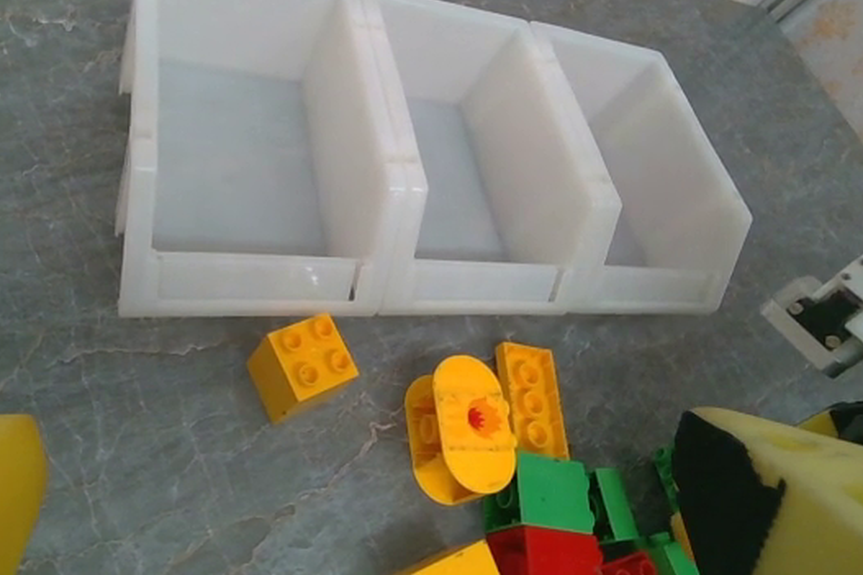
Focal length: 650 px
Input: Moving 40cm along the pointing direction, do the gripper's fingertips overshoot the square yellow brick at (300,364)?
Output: yes
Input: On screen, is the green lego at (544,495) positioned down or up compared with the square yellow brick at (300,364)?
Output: down
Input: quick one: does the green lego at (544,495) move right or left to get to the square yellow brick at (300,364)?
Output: left
